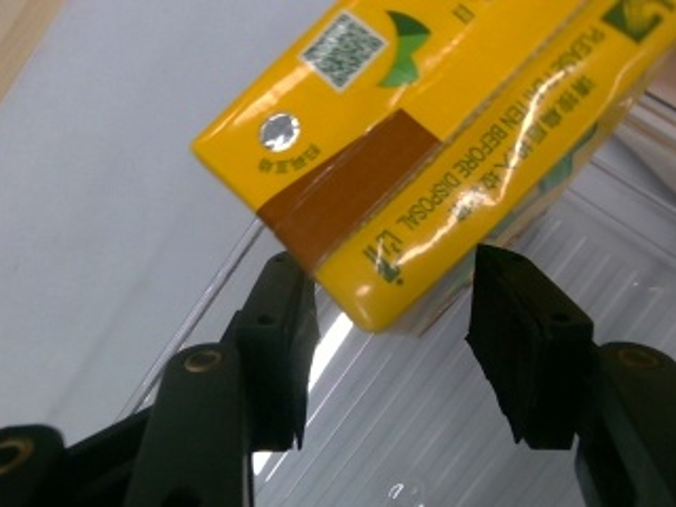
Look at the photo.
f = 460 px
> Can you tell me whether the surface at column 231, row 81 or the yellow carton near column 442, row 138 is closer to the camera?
Looking at the surface at column 231, row 81 and the yellow carton near column 442, row 138, what sits nearer the lens is the yellow carton near column 442, row 138.
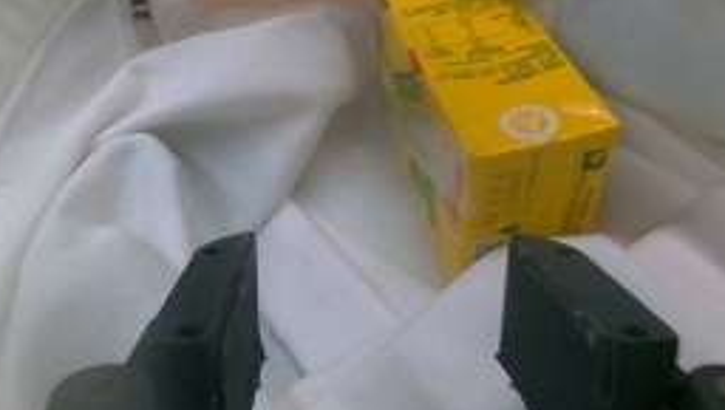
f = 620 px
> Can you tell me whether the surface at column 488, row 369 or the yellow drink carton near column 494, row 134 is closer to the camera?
Looking at the surface at column 488, row 369 and the yellow drink carton near column 494, row 134, what sits nearer the lens is the surface at column 488, row 369.
